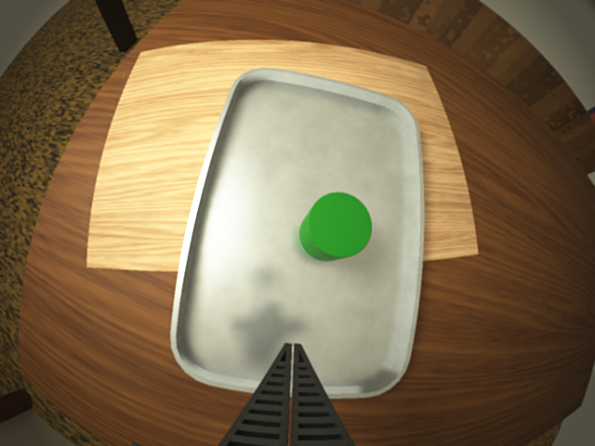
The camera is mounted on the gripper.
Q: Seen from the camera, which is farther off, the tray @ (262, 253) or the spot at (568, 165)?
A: Of the two, the tray @ (262, 253) and the spot at (568, 165), the farther is the spot at (568, 165).
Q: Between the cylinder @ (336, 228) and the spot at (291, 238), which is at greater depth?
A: Comparing the spot at (291, 238) and the cylinder @ (336, 228), the more distant object is the spot at (291, 238).
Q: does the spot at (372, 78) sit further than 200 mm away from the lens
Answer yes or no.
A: Yes.
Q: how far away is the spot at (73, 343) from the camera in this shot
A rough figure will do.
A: The camera depth at the spot at (73, 343) is 156 mm.
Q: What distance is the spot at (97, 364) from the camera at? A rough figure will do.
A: The spot at (97, 364) sits 157 mm from the camera.
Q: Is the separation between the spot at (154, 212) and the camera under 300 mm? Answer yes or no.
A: Yes.
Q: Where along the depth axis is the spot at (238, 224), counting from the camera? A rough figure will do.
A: In camera coordinates, the spot at (238, 224) has a depth of 204 mm.
